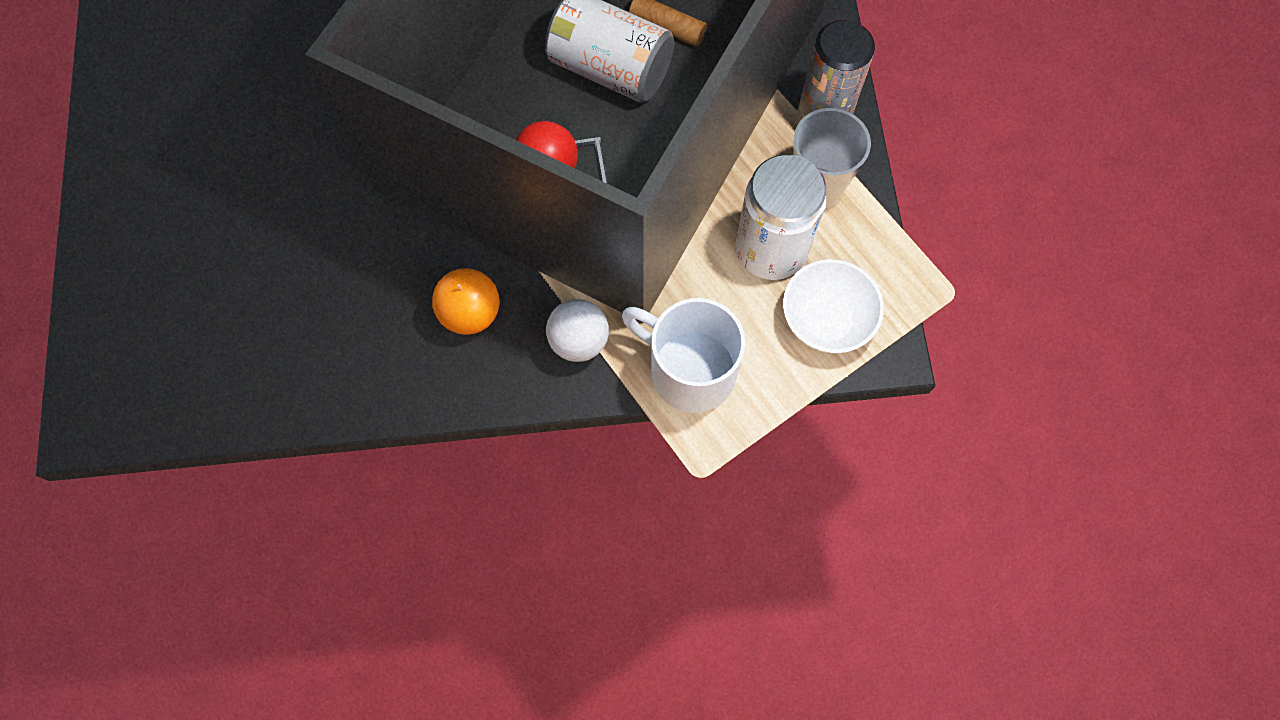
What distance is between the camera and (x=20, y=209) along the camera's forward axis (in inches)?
70.00

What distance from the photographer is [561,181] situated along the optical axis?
2.536ft

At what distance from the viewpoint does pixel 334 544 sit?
1.59 metres

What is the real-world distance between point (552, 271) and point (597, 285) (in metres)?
0.05

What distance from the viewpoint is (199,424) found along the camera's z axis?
936 mm

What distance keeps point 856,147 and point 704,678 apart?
0.89 metres

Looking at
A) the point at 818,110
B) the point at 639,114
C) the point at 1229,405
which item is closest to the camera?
the point at 818,110

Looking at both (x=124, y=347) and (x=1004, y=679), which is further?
(x=1004, y=679)

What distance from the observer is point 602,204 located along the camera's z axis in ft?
2.54

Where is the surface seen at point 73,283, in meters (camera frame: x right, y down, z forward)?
(-0.543, -0.073, 0.982)

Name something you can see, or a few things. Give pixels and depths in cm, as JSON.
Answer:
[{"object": "cup", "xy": [833, 147], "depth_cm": 97.8}, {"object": "bowl", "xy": [833, 306], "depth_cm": 96.4}]

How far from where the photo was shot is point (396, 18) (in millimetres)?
879

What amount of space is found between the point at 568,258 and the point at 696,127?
189 millimetres

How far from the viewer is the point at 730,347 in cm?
93.4

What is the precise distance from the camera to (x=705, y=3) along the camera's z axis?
1.08 meters

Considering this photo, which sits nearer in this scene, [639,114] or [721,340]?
[721,340]

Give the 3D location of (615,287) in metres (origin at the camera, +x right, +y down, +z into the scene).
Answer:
(-0.022, -0.065, 0.916)

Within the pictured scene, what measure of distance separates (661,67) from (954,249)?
901 millimetres
